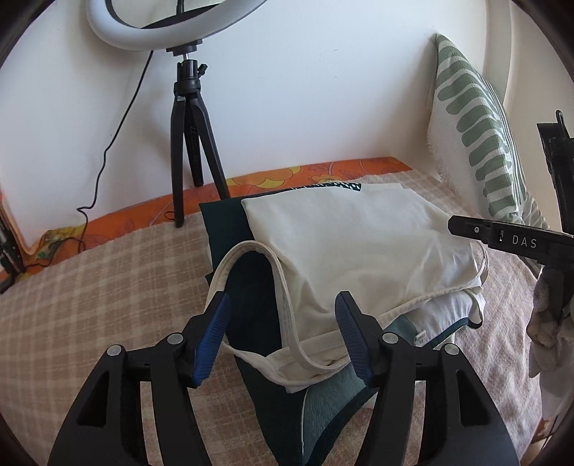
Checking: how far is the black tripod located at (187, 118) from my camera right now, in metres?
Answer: 0.22
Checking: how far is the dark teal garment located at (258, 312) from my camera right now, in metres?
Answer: 0.13
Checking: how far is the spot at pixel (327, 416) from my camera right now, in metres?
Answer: 0.08
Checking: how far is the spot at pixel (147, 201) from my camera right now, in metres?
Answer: 0.31
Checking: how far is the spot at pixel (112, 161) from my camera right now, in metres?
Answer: 0.24
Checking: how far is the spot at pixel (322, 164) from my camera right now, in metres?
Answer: 0.42
